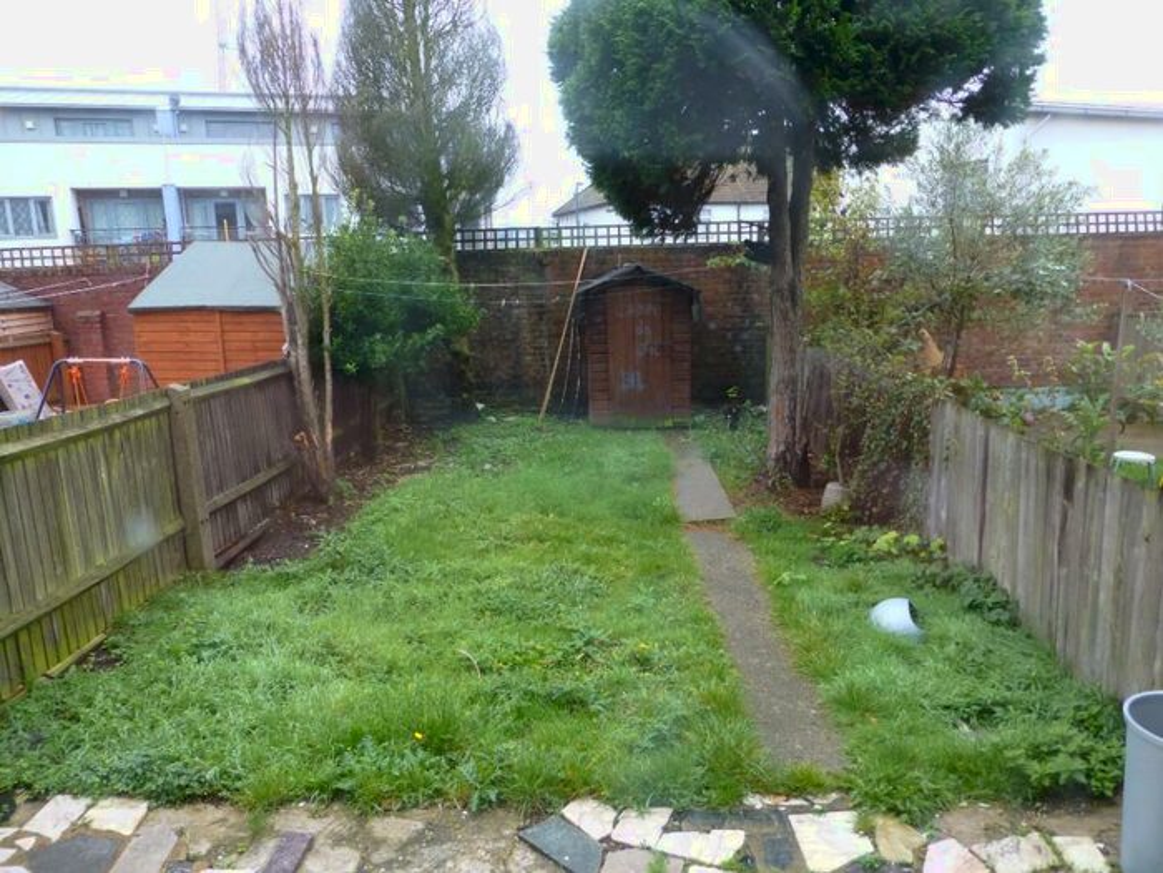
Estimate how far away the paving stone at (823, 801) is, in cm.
283.5
